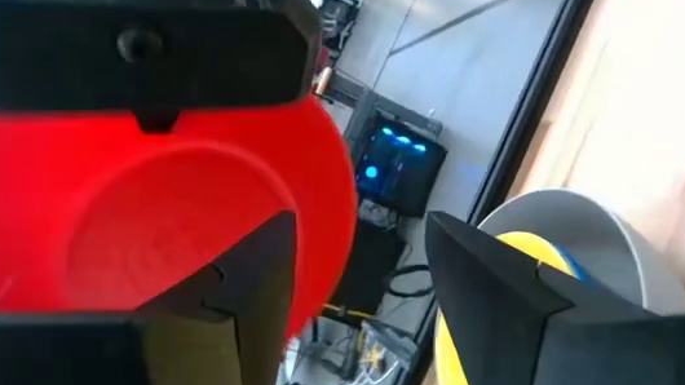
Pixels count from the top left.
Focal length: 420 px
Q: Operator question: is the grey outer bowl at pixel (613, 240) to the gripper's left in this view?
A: no
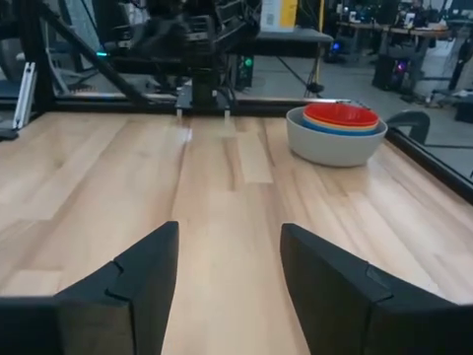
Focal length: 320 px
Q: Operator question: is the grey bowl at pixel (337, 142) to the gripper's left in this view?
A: no
